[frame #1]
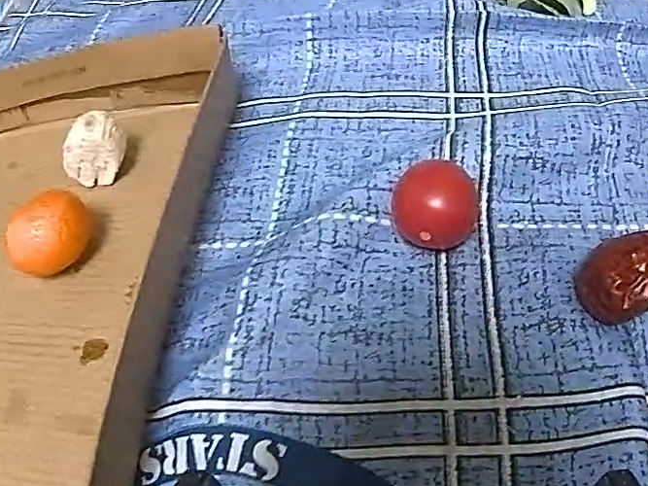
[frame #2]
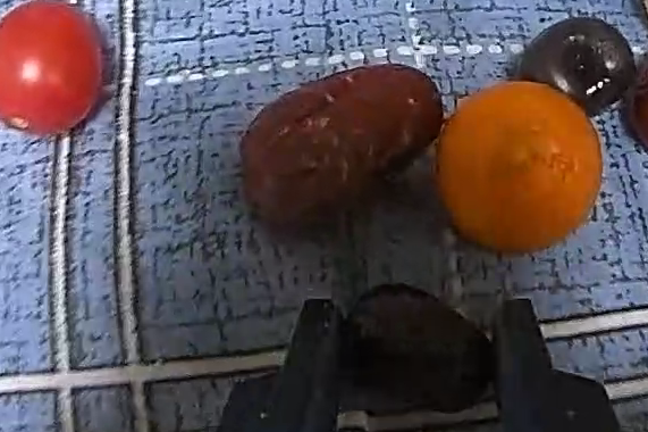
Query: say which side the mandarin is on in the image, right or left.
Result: right
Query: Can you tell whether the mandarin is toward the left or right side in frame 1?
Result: left
